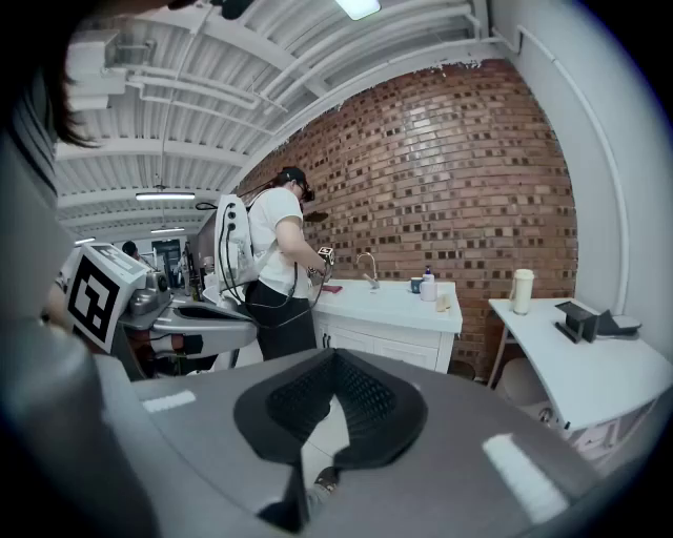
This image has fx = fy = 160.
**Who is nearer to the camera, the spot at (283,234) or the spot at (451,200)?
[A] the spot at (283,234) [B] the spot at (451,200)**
[A] the spot at (283,234)

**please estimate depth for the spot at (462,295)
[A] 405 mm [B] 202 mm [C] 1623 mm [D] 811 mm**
[D] 811 mm

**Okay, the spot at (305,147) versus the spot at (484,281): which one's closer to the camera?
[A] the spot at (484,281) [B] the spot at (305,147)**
[A] the spot at (484,281)

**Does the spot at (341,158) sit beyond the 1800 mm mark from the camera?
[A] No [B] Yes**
[A] No

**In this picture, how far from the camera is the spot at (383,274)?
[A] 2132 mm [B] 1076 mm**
[B] 1076 mm

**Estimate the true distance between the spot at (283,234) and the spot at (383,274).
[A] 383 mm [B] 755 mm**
[B] 755 mm

